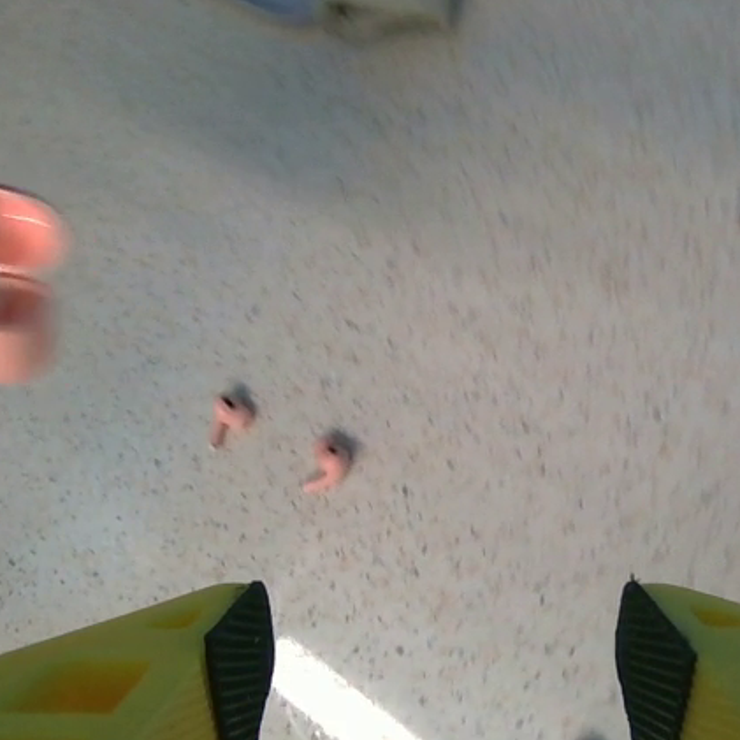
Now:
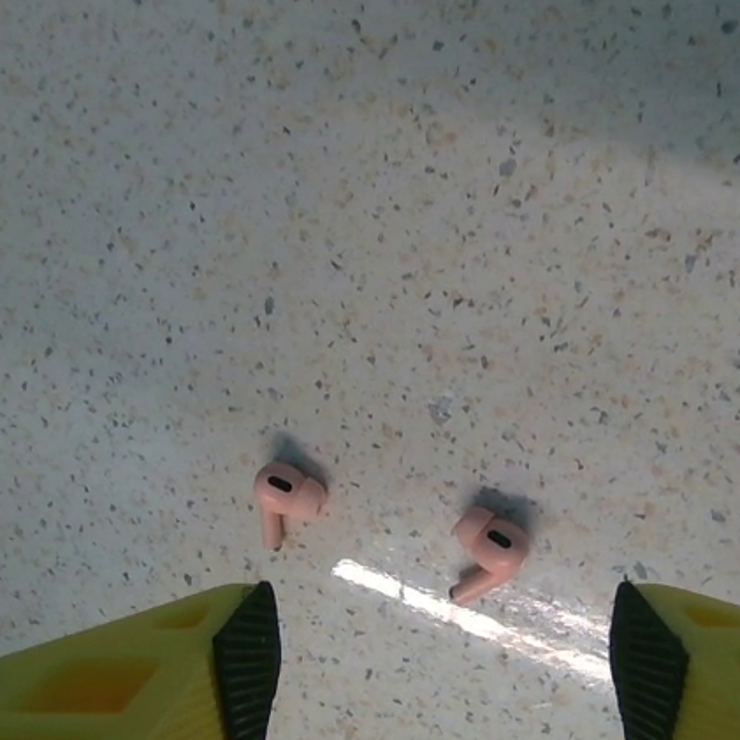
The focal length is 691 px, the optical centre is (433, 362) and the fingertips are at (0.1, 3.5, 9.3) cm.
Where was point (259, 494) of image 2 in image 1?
[214, 408]
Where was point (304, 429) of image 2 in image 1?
[253, 380]
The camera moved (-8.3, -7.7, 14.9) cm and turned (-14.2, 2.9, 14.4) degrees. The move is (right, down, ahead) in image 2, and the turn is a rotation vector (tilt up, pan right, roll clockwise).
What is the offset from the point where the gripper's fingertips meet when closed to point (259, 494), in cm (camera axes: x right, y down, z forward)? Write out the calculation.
Match in image 1: (214, 408)
Lens distortion: small
Corrected for the turn = (214, 408) rotated by (14.2, -2.9, -14.4) degrees = (171, 296)
Disparity in y = 296 - 494 = -198 px
Pixels from centre = 296 - 362 = -66 px
Depth = (focal length * move down - pixels from centre * move ahead) / disparity = (691 * (-7.7) - (-66) * 14.9) / (-198) = (-5320.7 - (-983.4)) / (-198) = -4337.3 / (-198) = 21.9 cm
Right of the camera = (x - centre x) * depth / focal length = (259 - 433) * 21.9 / 691 = -5.5 cm
Down from the camera = (y - centre y) * depth / focal length = (494 - 362) * 21.9 / 691 = 4.2 cm
Offset = (right, down, depth) - fingertips = (-5.5, 4.2, 21.9) - (0.1, 3.5, 9.3) = (-5.6, 0.7, 12.6) cm
Would the fingertips close on that exact spot? no
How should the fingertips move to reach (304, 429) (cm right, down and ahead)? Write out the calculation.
Match in image 1: (253, 380)
Lens distortion: small
Corrected for the turn = (253, 380) rotated by (14.2, -2.9, -14.4) degrees = (201, 258)
Disparity in y = 258 - 429 = -171 px
Pixels from centre = 258 - 362 = -104 px
Depth = (focal length * move down - pixels from centre * move ahead) / disparity = (691 * (-7.7) - (-104) * 14.9) / (-171) = (-5320.7 - (-1549.6)) / (-171) = -3771.1 / (-171) = 22.1 cm
Right of the camera = (x - centre x) * depth / focal length = (304 - 433) * 22.1 / 691 = -4.1 cm
Down from the camera = (y - centre y) * depth / focal length = (429 - 362) * 22.1 / 691 = 2.1 cm
Offset = (right, down, depth) - fingertips = (-4.1, 2.1, 22.1) - (0.1, 3.5, 9.3) = (-4.2, -1.4, 12.8) cm
Would the fingertips close on that exact spot? no
